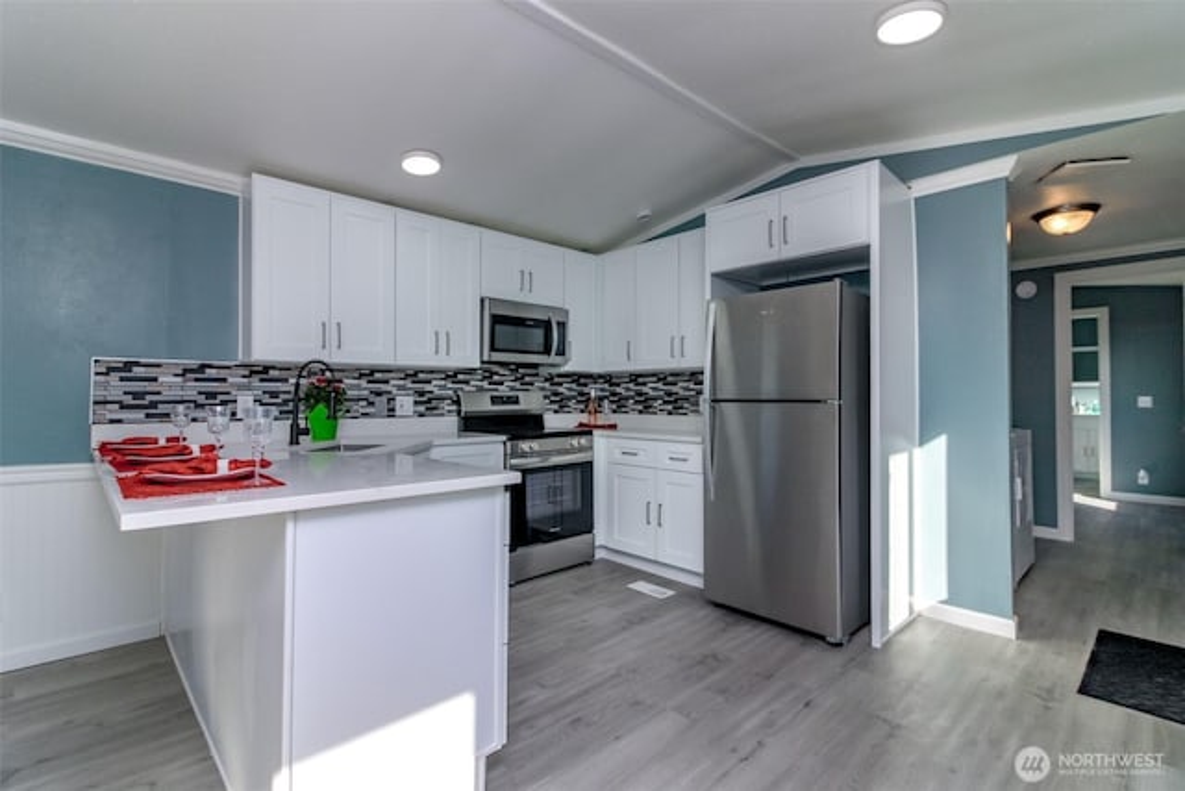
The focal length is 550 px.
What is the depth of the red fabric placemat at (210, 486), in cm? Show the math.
Opposite edges: (118, 488), (284, 482)
True span ~ 39.8 cm
Span in pixels = sqrt((284 - 118)**2 + (488 - 482)**2) = 166 px
Distance from the camera = focal length * true span / span in pixels = 550 * 39.8 / 166 = 131.9 cm
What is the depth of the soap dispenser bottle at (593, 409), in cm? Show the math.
Opposite edges: (594, 387), (592, 426)
True span ~ 31.9 cm
Span in pixels = sqrt((594 - 592)**2 + (426 - 387)**2) = 39 px
Distance from the camera = focal length * true span / span in pixels = 550 * 31.9 / 39 = 449.9 cm
